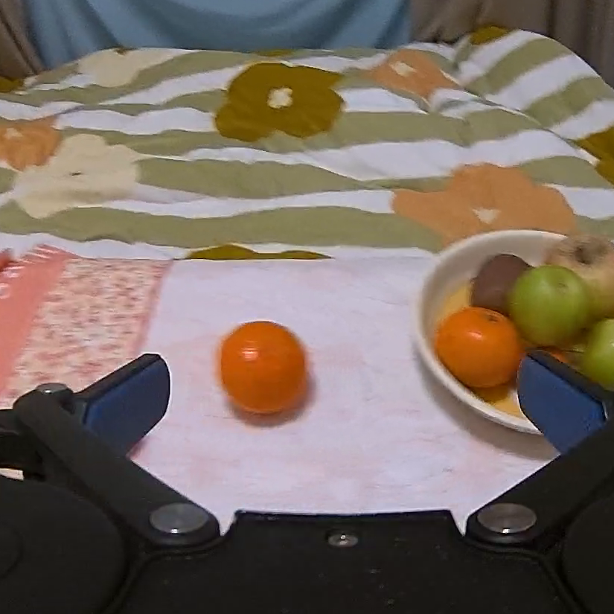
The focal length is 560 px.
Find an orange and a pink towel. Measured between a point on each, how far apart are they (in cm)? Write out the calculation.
Orange: pixel (264, 366), depth ≈ 34.3 cm
Pink towel: pixel (352, 444), depth ≈ 34.3 cm
Difference in the image plane ≈ 7.7 cm
Depth difference = 34.3 - 34.3 = 0.0 cm
Distance = √(difference in the image plane² + depth difference²) = √(7.7² + 0.0²) = 7.7 cm
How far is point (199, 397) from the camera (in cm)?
37.3
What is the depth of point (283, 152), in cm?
96.7
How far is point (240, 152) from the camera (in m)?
0.97
